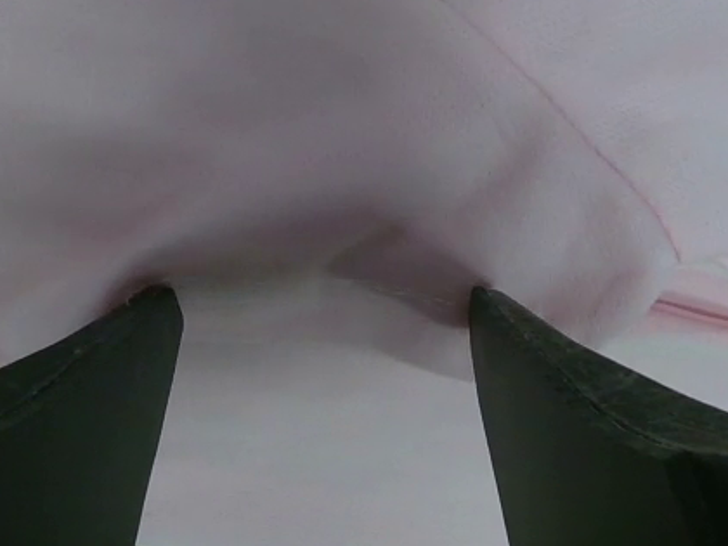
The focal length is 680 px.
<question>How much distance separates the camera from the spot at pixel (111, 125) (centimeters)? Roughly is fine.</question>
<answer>14</answer>
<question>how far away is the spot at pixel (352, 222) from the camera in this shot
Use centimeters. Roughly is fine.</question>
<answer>16</answer>
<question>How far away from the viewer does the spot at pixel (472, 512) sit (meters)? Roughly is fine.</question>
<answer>0.22</answer>
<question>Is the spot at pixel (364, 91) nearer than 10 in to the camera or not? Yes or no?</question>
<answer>yes</answer>
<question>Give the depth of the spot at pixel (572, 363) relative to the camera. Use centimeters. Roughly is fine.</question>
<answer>10</answer>
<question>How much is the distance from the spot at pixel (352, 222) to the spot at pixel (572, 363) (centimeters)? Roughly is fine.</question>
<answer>7</answer>
